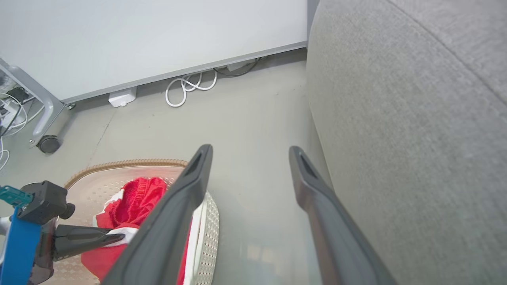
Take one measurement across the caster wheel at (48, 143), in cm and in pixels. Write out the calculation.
Physical size: about 6.7 cm
Endpoints: (41, 151), (56, 136)
Apparent size = sqrt((56 - 41)^2 + (151 - 136)^2) = 21 px
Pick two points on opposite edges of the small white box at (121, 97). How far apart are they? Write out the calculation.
Physical size: about 10.4 cm
Endpoints: (108, 101), (136, 94)
Apparent size = sqrt((136 - 108)^2 + (101 - 94)^2) = 29 px
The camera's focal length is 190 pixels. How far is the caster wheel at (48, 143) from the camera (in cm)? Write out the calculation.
Depth = focal length * physical size / apparent size = 190 * 6.7 / 21 = 60.6 cm
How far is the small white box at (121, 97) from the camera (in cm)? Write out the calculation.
Depth = focal length * physical size / apparent size = 190 * 10.4 / 29 = 68.1 cm
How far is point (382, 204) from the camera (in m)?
0.15
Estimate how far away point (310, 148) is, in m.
0.47
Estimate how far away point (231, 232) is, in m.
0.40
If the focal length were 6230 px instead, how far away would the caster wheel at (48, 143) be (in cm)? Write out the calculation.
Depth = focal length * physical size / apparent size = 6230 * 6.7 / 21 = 1987.7 cm
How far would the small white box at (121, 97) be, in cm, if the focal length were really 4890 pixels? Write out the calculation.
Depth = focal length * physical size / apparent size = 4890 * 10.4 / 29 = 1753.7 cm
